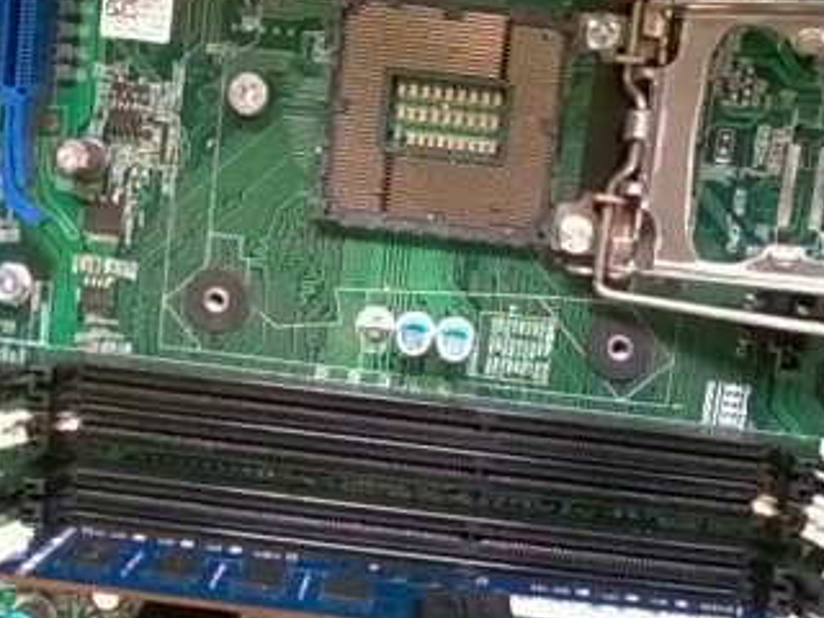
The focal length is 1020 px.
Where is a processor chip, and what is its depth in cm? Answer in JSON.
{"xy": [446, 101], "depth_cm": 18.2}
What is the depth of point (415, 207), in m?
0.18
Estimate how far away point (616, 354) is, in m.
0.19
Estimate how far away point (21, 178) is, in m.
0.17
